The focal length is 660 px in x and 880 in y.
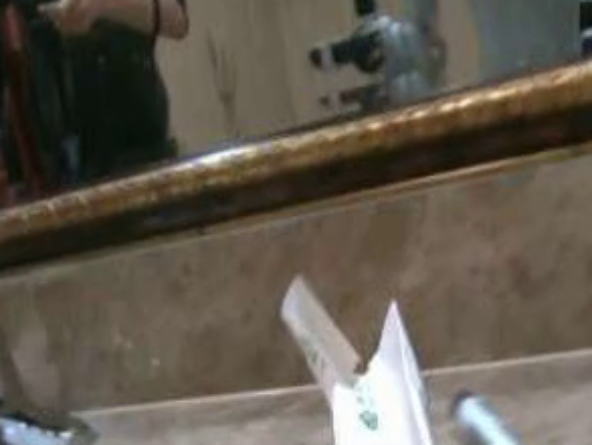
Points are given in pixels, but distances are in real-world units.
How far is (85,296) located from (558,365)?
1.556ft

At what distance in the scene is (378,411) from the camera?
269 millimetres

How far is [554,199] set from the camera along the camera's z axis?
1.675 ft

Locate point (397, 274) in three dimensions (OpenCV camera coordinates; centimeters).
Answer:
(9.0, 3.4, 57.5)

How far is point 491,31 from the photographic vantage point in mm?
1290

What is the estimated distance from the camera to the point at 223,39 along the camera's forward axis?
2.73 m

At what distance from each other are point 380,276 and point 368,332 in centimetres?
4.2

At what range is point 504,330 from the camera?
54.3 centimetres

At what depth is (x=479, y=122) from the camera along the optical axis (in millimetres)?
516

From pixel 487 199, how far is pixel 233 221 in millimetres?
239

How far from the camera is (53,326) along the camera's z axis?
2.424 feet

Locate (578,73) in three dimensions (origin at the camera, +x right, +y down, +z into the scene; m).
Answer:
(0.213, -0.085, 0.479)

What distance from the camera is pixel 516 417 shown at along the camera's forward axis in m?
0.47

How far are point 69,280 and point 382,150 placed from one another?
1.166 feet

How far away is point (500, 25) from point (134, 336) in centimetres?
89.2

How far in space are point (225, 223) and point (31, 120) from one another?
3.854 ft

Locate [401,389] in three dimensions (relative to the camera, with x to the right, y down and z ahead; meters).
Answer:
(0.044, 0.053, 0.270)

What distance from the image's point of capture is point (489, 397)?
502 mm
